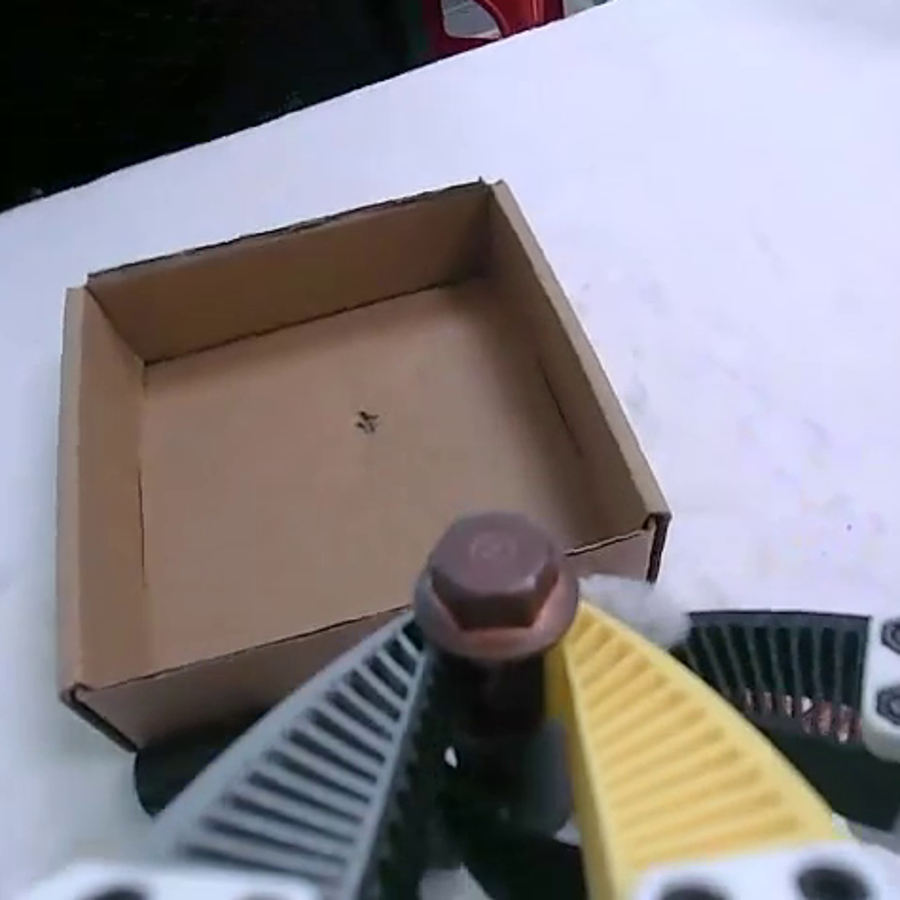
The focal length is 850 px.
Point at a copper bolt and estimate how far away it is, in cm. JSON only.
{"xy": [497, 592], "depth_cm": 10.2}
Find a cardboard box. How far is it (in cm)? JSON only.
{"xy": [290, 398], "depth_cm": 30.3}
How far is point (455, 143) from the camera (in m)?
0.387
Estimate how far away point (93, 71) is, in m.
0.661
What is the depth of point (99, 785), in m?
0.231
